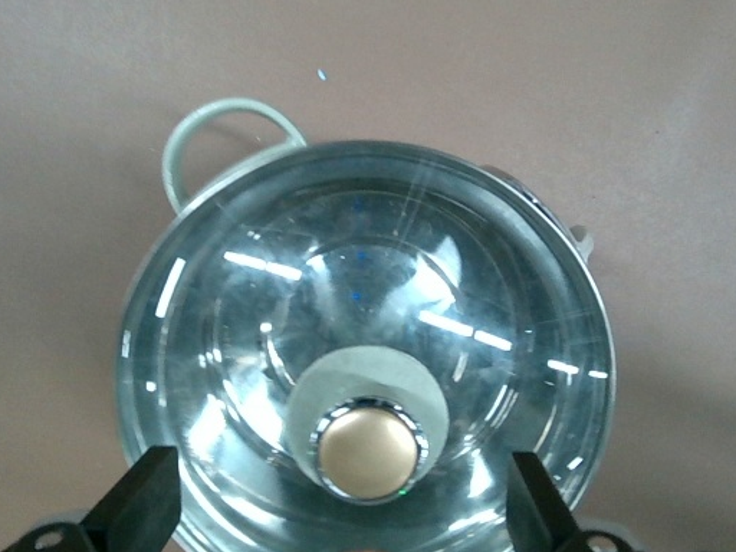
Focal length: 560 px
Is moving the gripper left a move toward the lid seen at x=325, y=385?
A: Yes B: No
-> A
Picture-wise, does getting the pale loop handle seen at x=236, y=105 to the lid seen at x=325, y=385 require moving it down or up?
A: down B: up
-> A
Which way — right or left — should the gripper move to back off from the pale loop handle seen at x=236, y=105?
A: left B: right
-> B
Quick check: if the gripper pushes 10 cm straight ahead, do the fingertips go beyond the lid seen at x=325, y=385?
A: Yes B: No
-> A
